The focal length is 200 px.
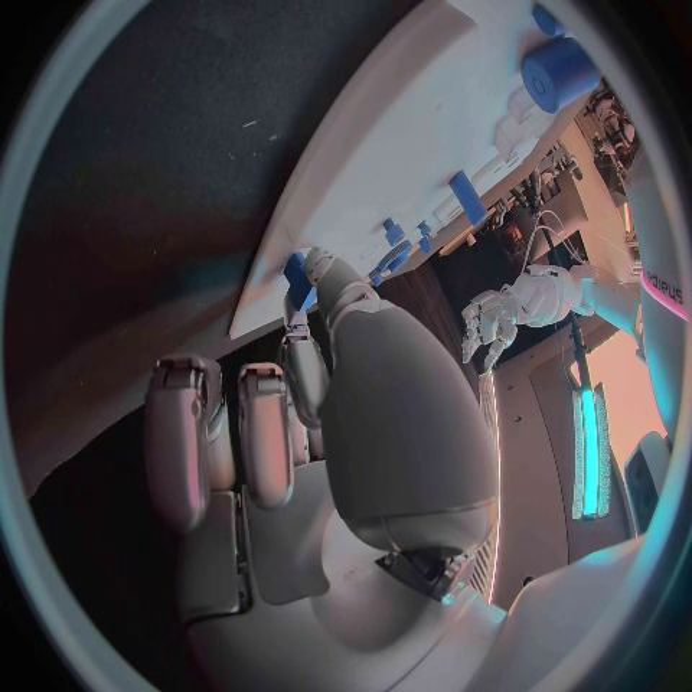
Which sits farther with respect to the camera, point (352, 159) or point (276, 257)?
point (276, 257)

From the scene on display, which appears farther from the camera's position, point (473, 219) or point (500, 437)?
point (500, 437)

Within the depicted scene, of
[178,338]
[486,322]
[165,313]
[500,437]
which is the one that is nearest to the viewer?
[165,313]

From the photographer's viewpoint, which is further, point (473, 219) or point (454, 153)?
point (473, 219)

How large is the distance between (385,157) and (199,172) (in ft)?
0.24

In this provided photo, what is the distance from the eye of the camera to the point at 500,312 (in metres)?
0.32

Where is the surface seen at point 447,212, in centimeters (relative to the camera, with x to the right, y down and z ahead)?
(14.4, -14.4, 21.6)

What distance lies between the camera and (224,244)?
0.08 metres

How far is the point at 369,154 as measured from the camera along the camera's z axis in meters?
0.06

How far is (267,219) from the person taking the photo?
0.09m

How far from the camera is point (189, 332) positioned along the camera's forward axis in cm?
11.8

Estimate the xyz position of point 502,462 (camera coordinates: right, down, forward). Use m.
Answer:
(1.609, 0.922, 1.410)

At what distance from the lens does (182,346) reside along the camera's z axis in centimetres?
12.4

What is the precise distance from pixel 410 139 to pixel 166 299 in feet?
0.43

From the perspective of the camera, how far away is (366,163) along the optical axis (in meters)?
0.07

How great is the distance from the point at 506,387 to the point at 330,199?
120.06 inches

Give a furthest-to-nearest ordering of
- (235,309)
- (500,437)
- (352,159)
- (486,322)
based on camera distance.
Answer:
(500,437), (486,322), (235,309), (352,159)

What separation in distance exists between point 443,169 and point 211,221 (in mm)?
141

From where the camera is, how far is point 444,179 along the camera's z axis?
0.391 feet

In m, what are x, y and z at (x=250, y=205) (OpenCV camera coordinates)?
(-0.040, -0.050, 0.073)

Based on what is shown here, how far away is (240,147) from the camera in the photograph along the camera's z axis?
47 millimetres

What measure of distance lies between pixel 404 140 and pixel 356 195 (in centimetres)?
3.2
